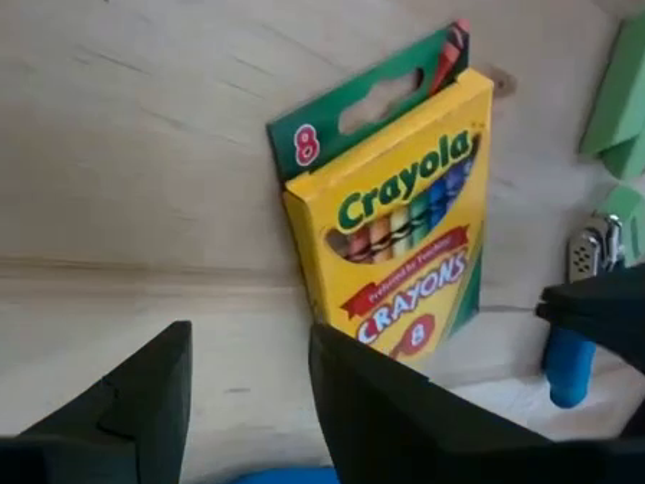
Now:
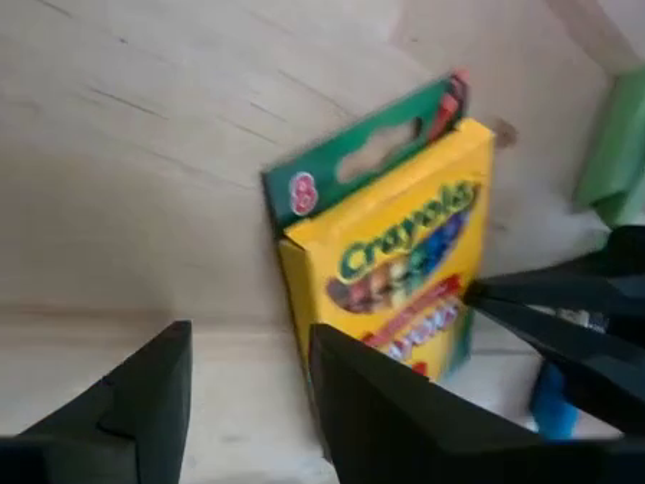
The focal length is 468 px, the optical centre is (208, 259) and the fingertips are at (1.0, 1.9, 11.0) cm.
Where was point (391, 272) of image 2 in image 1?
[391, 222]
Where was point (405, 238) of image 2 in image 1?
[403, 189]
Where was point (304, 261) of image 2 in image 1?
[304, 212]
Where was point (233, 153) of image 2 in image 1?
[220, 109]
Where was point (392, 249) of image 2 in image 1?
[390, 200]
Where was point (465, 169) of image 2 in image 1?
[465, 119]
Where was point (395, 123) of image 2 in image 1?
[396, 74]
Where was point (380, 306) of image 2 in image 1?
[382, 256]
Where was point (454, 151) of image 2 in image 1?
[454, 102]
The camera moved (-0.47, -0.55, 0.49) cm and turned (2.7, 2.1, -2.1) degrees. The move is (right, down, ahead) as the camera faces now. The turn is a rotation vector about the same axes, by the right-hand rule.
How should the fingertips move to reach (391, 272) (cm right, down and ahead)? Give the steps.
Match in image 1: (391, 222)
Lens distortion: small
With the camera's turn undone = (391, 222) rotated by (-2.7, -2.1, 2.1) degrees = (372, 251)
Parallax in y = 251 - 272 = -21 px
Pixels from centre = 251 - 259 = -8 px
Depth = (focal length * move down - pixels from centre * move ahead) / parallax = (468 * (-0.55) - (-8) * 0.49) / (-21) = (-257.4 - (-3.92)) / (-21) = -253.48 / (-21) = 12.1 cm
Right of the camera = (x - centre x) * depth / focal length = (391 - 208) * 12.1 / 468 = 4.7 cm
Down from the camera = (y - centre y) * depth / focal length = (272 - 259) * 12.1 / 468 = 0.3 cm
From the fingertips = (right, down, depth) - fingertips = (4.7, 0.3, 12.1) - (1.0, 1.9, 11.0) = (3.7, -1.6, 1.1) cm
Is that point where the fingertips would close? no
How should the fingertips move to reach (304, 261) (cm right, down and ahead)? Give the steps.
Match in image 1: (304, 212)
Lens distortion: small
With the camera's turn undone = (304, 212) rotated by (-2.7, -2.1, 2.1) degrees = (287, 238)
Parallax in y = 238 - 261 = -23 px
Pixels from centre = 238 - 259 = -21 px
Depth = (focal length * move down - pixels from centre * move ahead) / parallax = (468 * (-0.55) - (-21) * 0.49) / (-23) = (-257.4 - (-10.29)) / (-23) = -247.11 / (-23) = 10.7 cm
Right of the camera = (x - centre x) * depth / focal length = (304 - 208) * 10.7 / 468 = 2.2 cm
Down from the camera = (y - centre y) * depth / focal length = (261 - 259) * 10.7 / 468 = 0.0 cm
From the fingertips = (right, down, depth) - fingertips = (2.2, 0.0, 10.7) - (1.0, 1.9, 11.0) = (1.2, -1.9, -0.3) cm
Is that point where the fingertips would close? no
